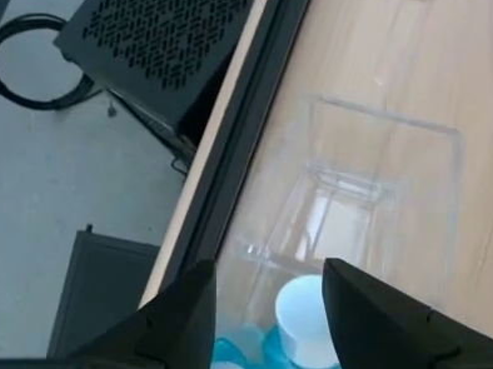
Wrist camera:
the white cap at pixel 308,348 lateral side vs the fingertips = right
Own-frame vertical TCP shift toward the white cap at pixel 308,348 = down
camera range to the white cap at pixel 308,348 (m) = 0.124
